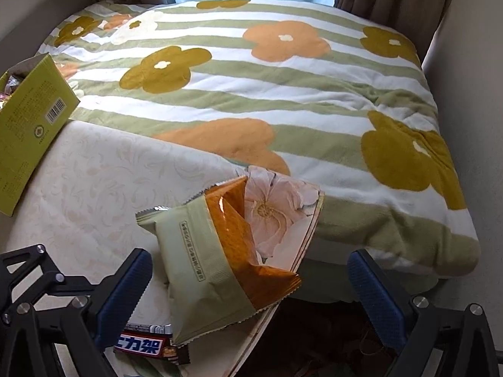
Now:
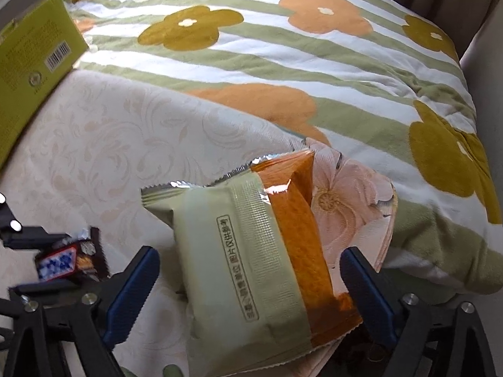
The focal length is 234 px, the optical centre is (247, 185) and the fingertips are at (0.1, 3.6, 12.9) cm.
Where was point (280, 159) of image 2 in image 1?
[224, 184]
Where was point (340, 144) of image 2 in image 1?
[295, 164]
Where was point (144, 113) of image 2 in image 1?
[132, 159]
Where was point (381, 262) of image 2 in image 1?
[305, 249]
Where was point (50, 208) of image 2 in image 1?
[66, 236]
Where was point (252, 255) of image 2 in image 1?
[200, 242]
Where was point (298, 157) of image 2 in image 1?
[236, 181]
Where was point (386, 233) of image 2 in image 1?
[308, 228]
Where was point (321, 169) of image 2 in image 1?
[258, 188]
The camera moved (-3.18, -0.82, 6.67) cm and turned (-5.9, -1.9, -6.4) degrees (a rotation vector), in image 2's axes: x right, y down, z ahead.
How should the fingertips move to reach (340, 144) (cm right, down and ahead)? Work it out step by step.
Same point in image 1: (295, 164)
Lens distortion: too large to triangulate
Depth ≈ 30.4 cm
Right of the camera ≈ 12.9 cm
Down from the camera ≈ -5.7 cm
Offset = (right, down, depth) - fingertips = (12.9, -5.7, 30.4) - (0.1, 3.6, 12.9) = (12.8, -9.3, 17.5) cm
Would the fingertips close on that exact spot? no
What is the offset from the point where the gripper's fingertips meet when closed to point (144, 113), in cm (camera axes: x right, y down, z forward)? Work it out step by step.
Same point in image 1: (132, 159)
Lens distortion: too large to triangulate
Depth ≈ 18.8 cm
Right of the camera ≈ -9.3 cm
Down from the camera ≈ -6.5 cm
Offset = (right, down, depth) - fingertips = (-9.3, -6.5, 18.8) - (0.1, 3.6, 12.9) = (-9.4, -10.1, 5.9) cm
Would the fingertips close on that exact spot? no
